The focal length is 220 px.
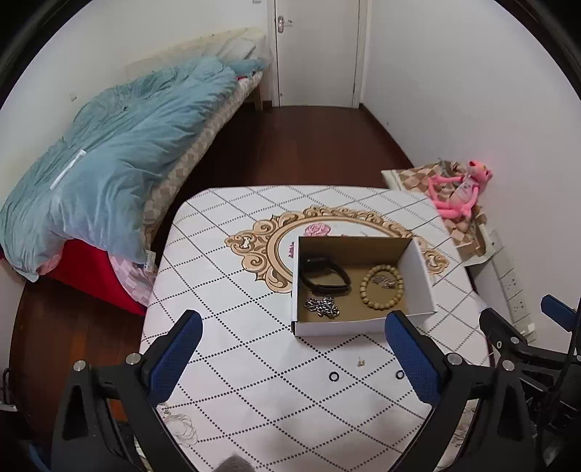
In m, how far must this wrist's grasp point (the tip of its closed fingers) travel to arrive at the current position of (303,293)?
0.20

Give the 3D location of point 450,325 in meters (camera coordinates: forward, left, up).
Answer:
(0.280, -0.260, -0.128)

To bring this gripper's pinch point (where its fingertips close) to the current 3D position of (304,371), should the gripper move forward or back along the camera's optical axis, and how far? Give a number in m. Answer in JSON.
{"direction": "forward", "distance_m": 0.130}

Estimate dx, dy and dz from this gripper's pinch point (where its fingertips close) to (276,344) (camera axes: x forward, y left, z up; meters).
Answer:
(0.153, 0.020, -0.098)

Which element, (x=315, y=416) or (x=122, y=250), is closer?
(x=315, y=416)

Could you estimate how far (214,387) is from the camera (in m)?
0.24

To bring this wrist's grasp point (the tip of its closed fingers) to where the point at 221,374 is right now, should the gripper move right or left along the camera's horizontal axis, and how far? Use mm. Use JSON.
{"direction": "left", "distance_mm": 95}

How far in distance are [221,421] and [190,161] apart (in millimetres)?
698

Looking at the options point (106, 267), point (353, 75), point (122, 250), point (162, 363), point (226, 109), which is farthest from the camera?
point (353, 75)

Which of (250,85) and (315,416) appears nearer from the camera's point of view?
(315,416)

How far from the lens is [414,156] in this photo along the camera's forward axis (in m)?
1.19

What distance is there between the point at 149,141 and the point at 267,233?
41.0 cm

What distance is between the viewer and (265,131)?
1644 mm

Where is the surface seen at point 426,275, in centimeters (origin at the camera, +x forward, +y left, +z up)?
(25.9, -18.1, -3.9)

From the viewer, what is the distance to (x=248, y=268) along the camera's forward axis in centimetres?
35.9

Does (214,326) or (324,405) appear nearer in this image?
(324,405)

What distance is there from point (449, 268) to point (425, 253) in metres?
0.06

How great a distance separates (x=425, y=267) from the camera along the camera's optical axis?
0.27 m

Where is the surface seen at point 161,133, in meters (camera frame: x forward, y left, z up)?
(0.490, 0.367, 0.319)

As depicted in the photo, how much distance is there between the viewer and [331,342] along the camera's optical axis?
0.28 metres

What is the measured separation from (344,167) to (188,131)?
98.5 cm

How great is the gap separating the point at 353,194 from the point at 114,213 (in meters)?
0.50

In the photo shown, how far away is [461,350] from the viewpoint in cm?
25.1

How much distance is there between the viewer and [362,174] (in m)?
1.27

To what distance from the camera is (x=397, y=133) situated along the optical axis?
1366mm

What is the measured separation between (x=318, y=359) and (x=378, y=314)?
110mm

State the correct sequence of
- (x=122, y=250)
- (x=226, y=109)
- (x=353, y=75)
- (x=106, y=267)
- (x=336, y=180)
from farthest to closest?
(x=353, y=75) → (x=336, y=180) → (x=226, y=109) → (x=106, y=267) → (x=122, y=250)
